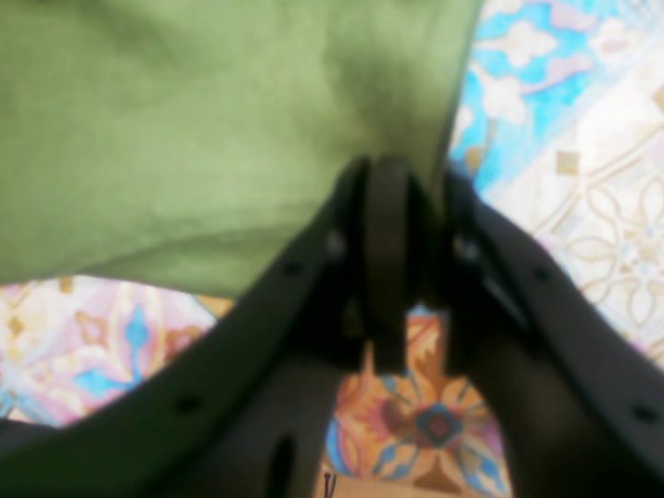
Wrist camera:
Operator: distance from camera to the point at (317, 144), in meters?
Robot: The depth is 0.164 meters.
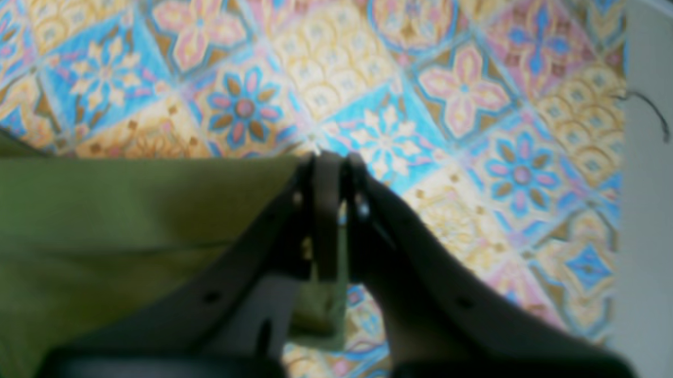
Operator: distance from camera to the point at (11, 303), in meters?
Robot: The depth is 0.202 meters.
